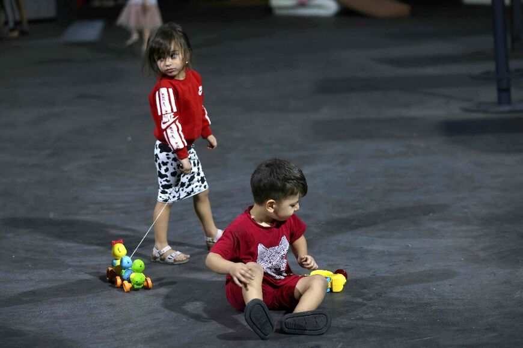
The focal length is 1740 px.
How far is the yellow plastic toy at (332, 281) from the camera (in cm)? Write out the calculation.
Opposite edges: (309, 275), (347, 274)
True size ~ 21.2 cm
Size in the image = sqrt((347 - 309)**2 + (275 - 274)**2) = 38 px
Distance = focal length * true size / size in the image = 1740 * 21.2 / 38 = 970.7 cm
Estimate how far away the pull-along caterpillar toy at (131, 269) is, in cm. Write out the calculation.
Opposite edges: (111, 244), (152, 286)
True size ~ 34.7 cm
Size in the image = sqrt((152 - 111)**2 + (286 - 244)**2) = 59 px
Distance = focal length * true size / size in the image = 1740 * 34.7 / 59 = 1023.4 cm
